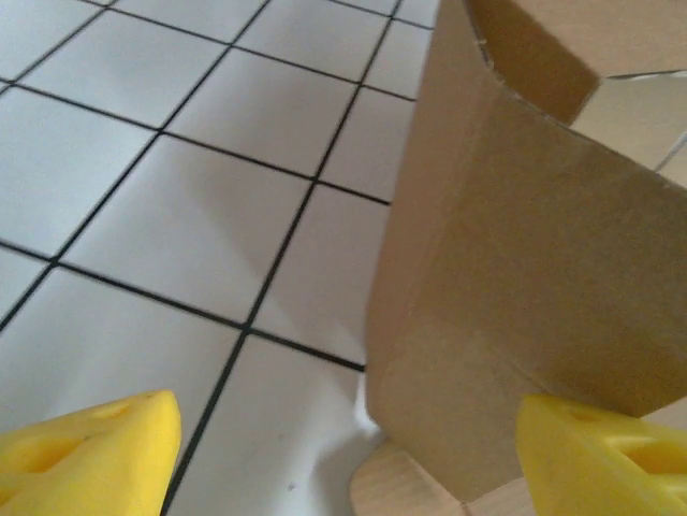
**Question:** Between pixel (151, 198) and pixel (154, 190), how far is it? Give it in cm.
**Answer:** My estimate is 0.5 cm.

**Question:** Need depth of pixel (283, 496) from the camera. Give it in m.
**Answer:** It's 0.166 m away.

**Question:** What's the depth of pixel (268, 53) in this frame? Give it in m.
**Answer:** That's 0.312 m.

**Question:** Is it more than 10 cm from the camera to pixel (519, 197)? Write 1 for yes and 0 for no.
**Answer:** 0

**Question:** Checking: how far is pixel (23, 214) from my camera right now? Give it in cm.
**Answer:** The depth is 21.6 cm.

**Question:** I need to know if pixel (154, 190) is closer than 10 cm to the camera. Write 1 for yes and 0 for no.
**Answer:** 0

